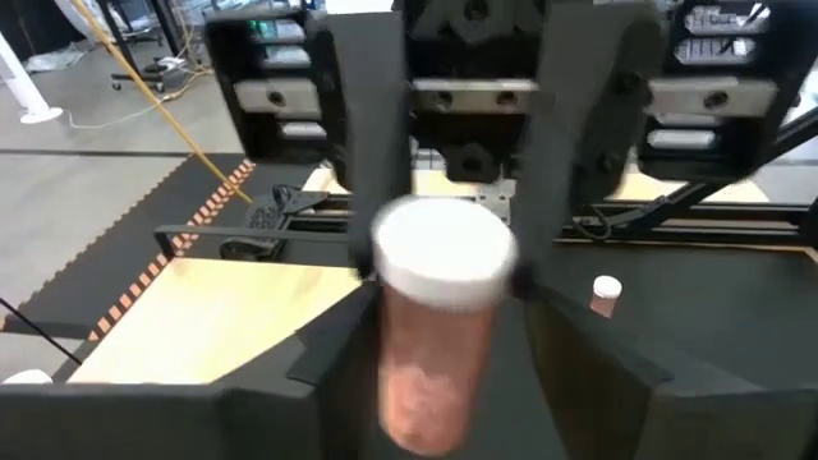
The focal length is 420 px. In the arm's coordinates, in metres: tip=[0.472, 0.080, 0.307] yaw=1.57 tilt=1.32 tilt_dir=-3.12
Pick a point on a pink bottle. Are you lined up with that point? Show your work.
Pink bottle: pixel (444, 242)
Spot straight below the gripper: (450, 305)
Error right in the image ~ -0.001 m
Error up in the image ~ -0.008 m (as if seen from straight overhead; perspective puts the point's pixel above the landing spot)
Image right, in the arm's axes = (cos(yaw), sin(yaw)) = (cos(1.57), sin(1.57)) = (0.001, 1.000)
Image up, in the arm's axes = (-sin(yaw), cos(yaw)) = (-1.000, 0.001)
Move = error right * image right + error up * image up = -0.001 * (0.001, 1.000) + (-0.008) * (-1.000, 0.001) = (0.008, -0.001) m
Target = tip + move = (0.472, 0.080) + (0.008, -0.001) = (0.480, 0.079) m
Distance to move = sqrt(0.008**2 + (-0.001)**2) = 0.008 m
Lined up (within 0.02 m)? 0.008 < 0.02, so yes
